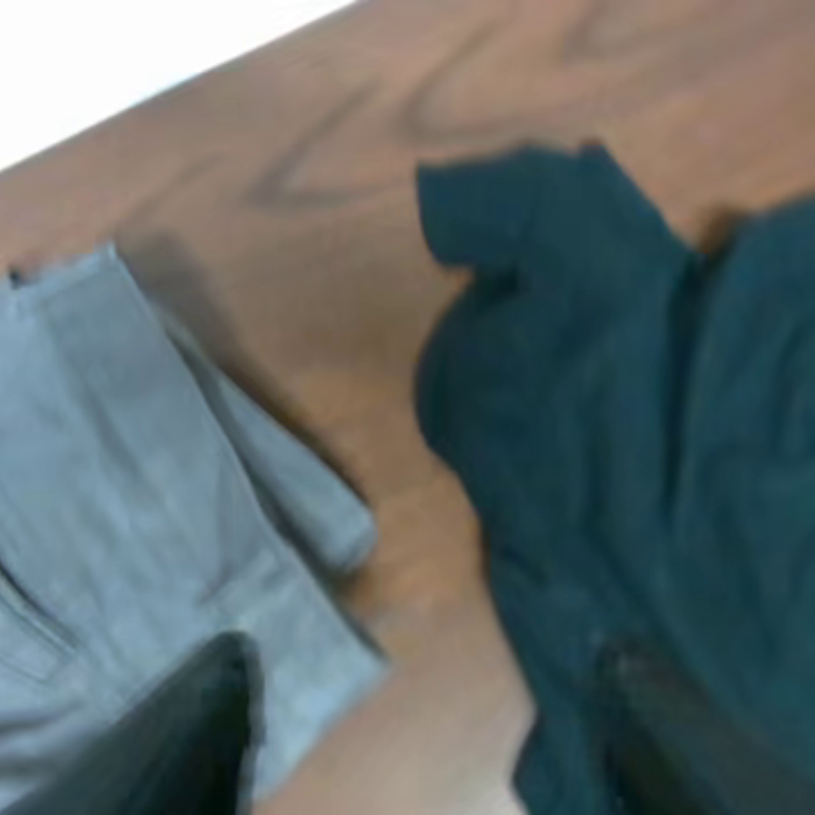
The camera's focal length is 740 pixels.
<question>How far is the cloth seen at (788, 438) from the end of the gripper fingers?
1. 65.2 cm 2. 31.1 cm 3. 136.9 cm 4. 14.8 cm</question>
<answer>2</answer>
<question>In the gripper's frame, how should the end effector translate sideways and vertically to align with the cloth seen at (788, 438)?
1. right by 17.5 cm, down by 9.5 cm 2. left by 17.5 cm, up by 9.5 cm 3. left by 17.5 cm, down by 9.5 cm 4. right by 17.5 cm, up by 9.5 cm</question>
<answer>1</answer>
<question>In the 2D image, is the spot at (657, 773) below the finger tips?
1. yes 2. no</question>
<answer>1</answer>
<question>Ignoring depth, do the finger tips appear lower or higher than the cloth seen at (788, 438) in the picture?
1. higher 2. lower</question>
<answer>2</answer>
